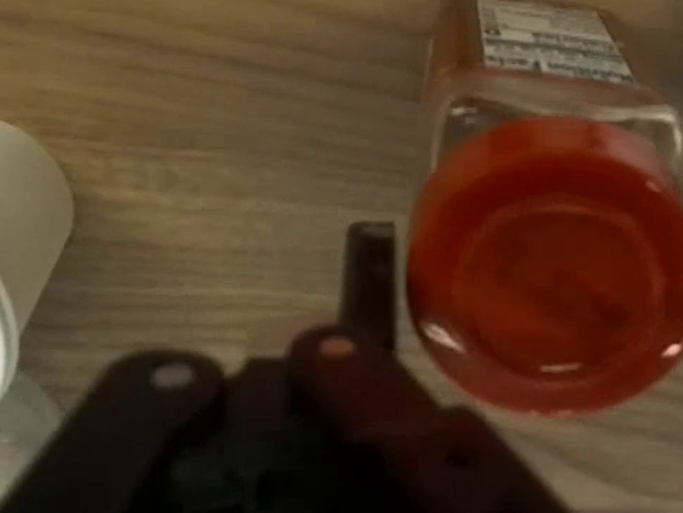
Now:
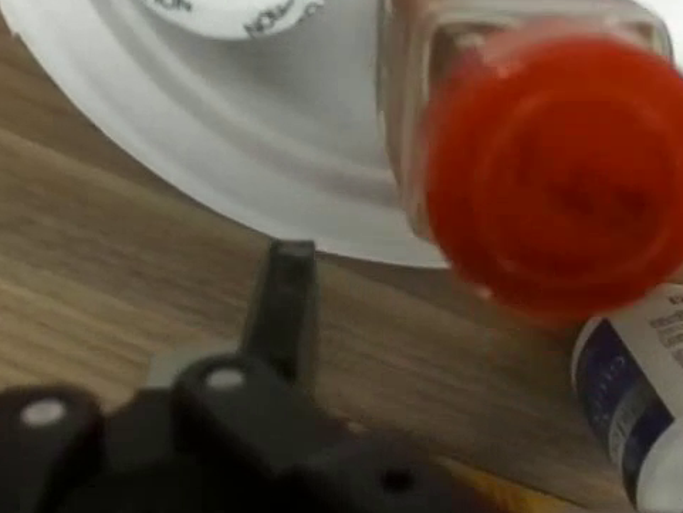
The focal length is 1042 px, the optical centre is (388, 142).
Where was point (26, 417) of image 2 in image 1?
on the gripper
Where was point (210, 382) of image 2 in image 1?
on the gripper
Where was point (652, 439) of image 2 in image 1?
out of view
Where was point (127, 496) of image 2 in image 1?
on the gripper
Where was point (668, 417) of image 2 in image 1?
out of view
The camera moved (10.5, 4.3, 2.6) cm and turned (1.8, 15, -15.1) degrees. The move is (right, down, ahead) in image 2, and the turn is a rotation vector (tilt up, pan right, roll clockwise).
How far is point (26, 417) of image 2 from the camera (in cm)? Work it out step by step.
Match in image 1: it moves with the camera, so can't triangulate
Depth by eye ~ 10.6 cm
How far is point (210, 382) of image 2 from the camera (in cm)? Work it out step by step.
Match in image 1: it moves with the camera, so can't triangulate
Depth by eye ~ 11.5 cm
